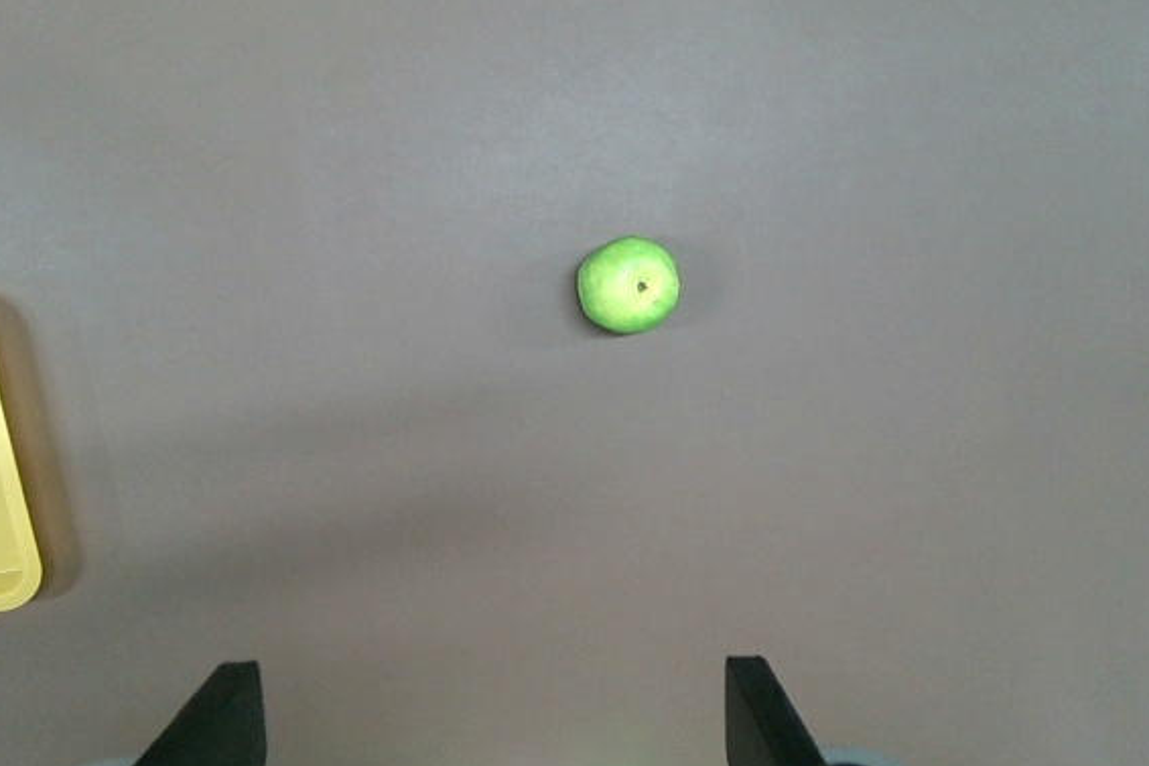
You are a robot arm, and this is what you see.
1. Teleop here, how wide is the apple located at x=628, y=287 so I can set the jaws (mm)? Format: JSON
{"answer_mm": 80}
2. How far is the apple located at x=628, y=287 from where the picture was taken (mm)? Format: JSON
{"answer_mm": 599}
